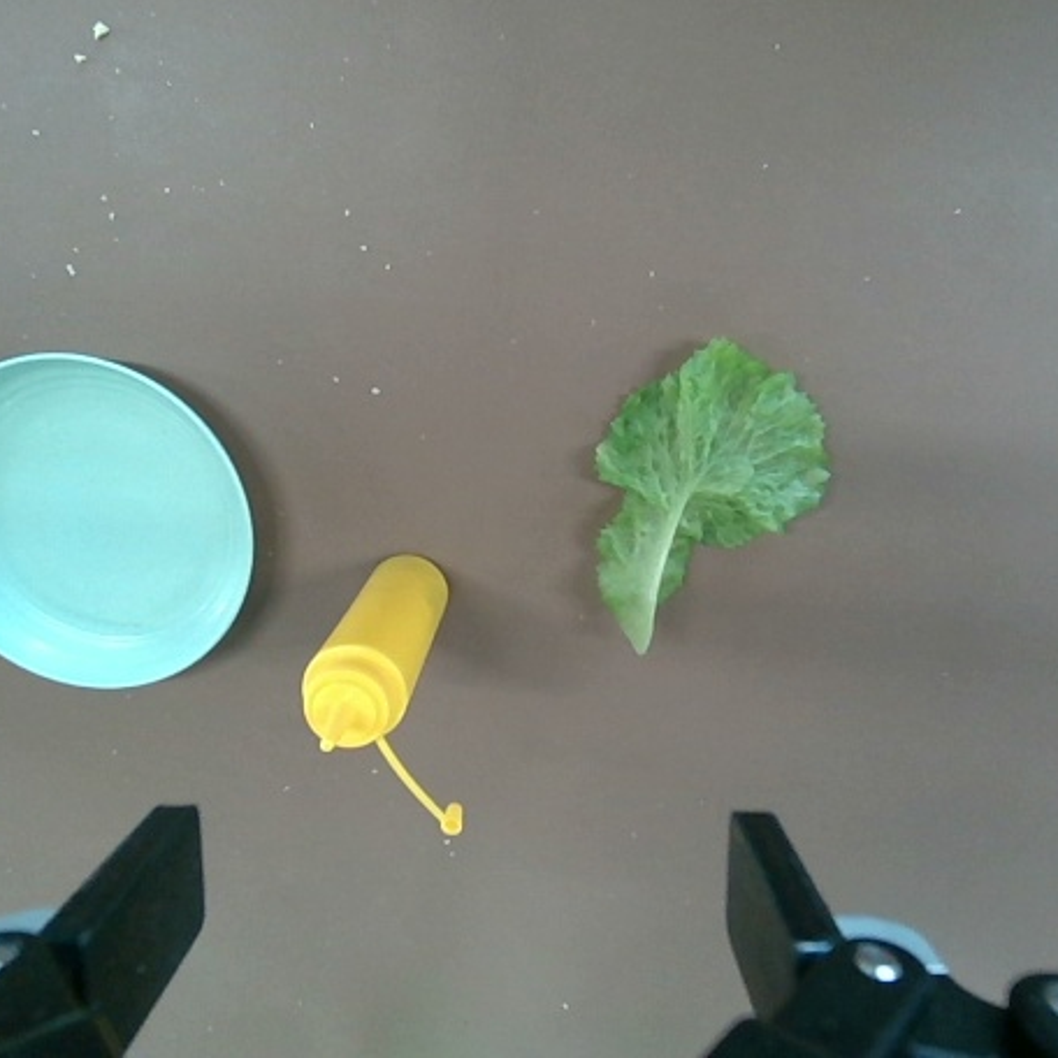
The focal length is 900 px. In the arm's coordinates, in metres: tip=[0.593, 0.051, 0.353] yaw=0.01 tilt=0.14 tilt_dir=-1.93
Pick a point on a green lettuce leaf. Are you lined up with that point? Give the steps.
Green lettuce leaf: at (715, 448)
Going straight down, the gripper lands at: (538, 457)
Error right in the image ≈ 0.096 m
Error up in the image ≈ 0.009 m
Image right, in the arm's axes = (cos(yaw), sin(yaw)) = (cos(0.01), sin(0.01)) = (1.000, 0.010)
Image up, in the arm's axes = (-sin(yaw), cos(yaw)) = (-0.010, 1.000)
Move = error right · image right + error up · image up = 0.096 · (1.000, 0.010) + 0.009 · (-0.010, 1.000) = (0.096, 0.010) m
Target = tip + move = (0.593, 0.051) + (0.096, 0.010) = (0.689, 0.061) m
Distance to move = √(0.096² + 0.010²) = 0.097 m
Lined up (within 0.02 m)? 0.097 ≥ 0.02, so no
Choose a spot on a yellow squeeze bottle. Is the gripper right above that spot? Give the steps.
Yellow squeeze bottle: at (358, 685)
Going straight down, the gripper lands at: (538, 457)
Error right in the image ≈ -0.074 m
Error up in the image ≈ -0.071 m
Image right, in the arm's axes = (cos(yaw), sin(yaw)) = (cos(0.01), sin(0.01)) = (1.000, 0.010)
Image up, in the arm's axes = (-sin(yaw), cos(yaw)) = (-0.010, 1.000)
Move = error right · image right + error up · image up = -0.074 · (1.000, 0.010) + (-0.071) · (-0.010, 1.000) = (-0.073, -0.072) m
Target = tip + move = (0.593, 0.051) + (-0.073, -0.072) = (0.520, -0.021) m
Distance to move = √((-0.073)² + (-0.072)²) = 0.103 m
Lined up (within 0.02 m)? 0.103 ≥ 0.02, so no
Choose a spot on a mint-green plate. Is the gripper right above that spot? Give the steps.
Mint-green plate: at (80, 518)
Going straight down, the gripper lands at: (538, 457)
Error right in the image ≈ -0.269 m
Error up in the image ≈ -0.034 m
Image right, in the arm's axes = (cos(yaw), sin(yaw)) = (cos(0.01), sin(0.01)) = (1.000, 0.010)
Image up, in the arm's axes = (-sin(yaw), cos(yaw)) = (-0.010, 1.000)
Move = error right · image right + error up · image up = -0.269 · (1.000, 0.010) + (-0.034) · (-0.010, 1.000) = (-0.269, -0.037) m
Target = tip + move = (0.593, 0.051) + (-0.269, -0.037) = (0.324, 0.014) m
Distance to move = √((-0.269)² + (-0.037)²) = 0.272 m
Lined up (within 0.02 m)? 0.272 ≥ 0.02, so no
